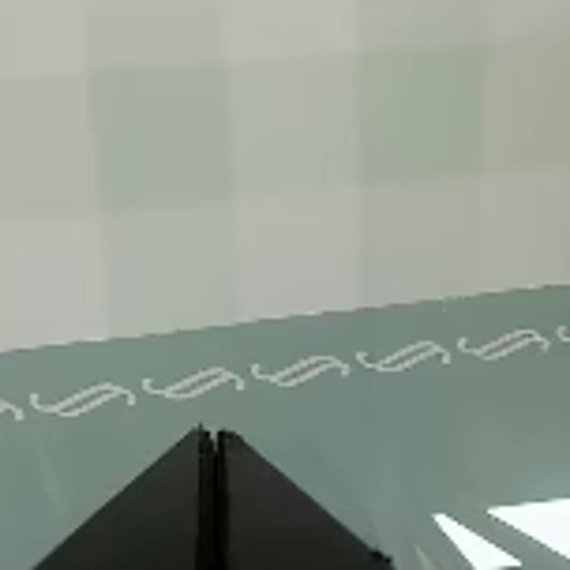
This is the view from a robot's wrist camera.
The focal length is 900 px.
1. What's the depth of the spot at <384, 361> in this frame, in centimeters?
Approx. 29.4 centimeters.
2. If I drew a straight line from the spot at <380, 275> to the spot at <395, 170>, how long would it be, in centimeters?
Approx. 3.3 centimeters.
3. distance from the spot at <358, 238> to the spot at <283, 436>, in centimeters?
Approx. 6.9 centimeters.
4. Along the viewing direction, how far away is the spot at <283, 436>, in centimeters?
Approx. 29.3 centimeters.
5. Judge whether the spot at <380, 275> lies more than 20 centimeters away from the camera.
Yep.
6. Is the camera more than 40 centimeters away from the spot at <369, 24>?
Nope.
